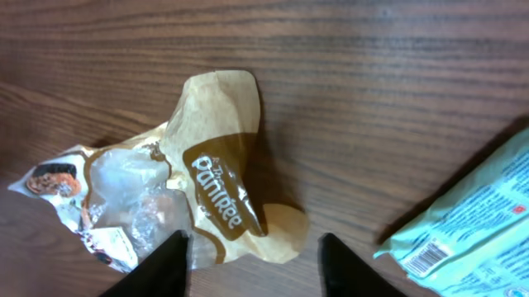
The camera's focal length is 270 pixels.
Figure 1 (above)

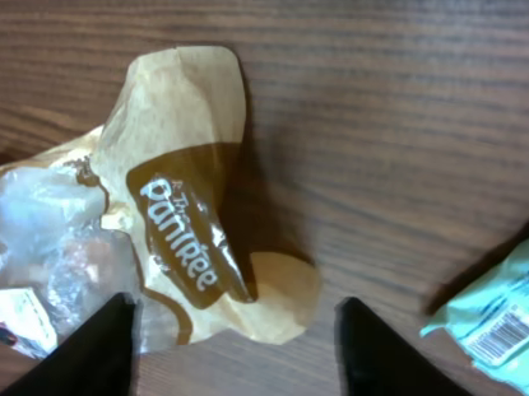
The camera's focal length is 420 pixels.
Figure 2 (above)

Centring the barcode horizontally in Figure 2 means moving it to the left.
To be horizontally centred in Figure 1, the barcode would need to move left.
